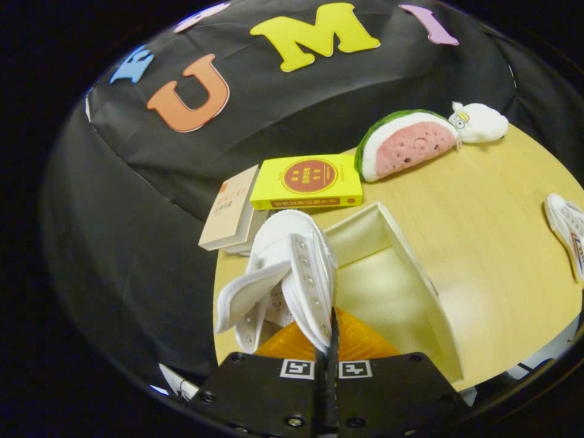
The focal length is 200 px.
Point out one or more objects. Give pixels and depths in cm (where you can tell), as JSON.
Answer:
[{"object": "cream storage box", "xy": [419, 274]}, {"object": "small white plush", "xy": [479, 122], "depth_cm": 25.9}, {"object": "yellow book", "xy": [309, 182], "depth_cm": 44.6}, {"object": "watermelon-slice plush", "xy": [406, 143], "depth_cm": 34.7}, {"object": "wooden table", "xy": [486, 212], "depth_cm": 24.1}, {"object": "white canvas shoe", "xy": [289, 268]}]

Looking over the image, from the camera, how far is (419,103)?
0.484 metres

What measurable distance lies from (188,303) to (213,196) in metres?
0.546

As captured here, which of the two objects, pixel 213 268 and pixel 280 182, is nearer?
pixel 280 182

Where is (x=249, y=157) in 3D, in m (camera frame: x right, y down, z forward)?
(-0.169, -0.262, 0.702)

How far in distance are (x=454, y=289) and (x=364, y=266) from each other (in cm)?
17.0

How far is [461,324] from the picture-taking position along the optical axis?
0.551 feet

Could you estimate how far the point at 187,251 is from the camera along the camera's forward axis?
0.776 meters

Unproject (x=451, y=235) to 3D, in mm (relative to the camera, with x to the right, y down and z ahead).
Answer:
(287, 34, 271)

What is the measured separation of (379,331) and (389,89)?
783mm

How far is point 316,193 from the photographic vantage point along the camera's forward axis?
42.2 centimetres

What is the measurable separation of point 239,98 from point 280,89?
0.145 meters

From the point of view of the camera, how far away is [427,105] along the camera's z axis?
1.579 ft

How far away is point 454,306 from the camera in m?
0.195

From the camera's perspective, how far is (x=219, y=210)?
0.522 m

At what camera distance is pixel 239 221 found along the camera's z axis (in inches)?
17.10

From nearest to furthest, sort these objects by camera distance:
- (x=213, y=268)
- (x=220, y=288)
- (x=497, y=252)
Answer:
1. (x=497, y=252)
2. (x=220, y=288)
3. (x=213, y=268)

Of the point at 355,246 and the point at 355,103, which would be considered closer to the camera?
the point at 355,246
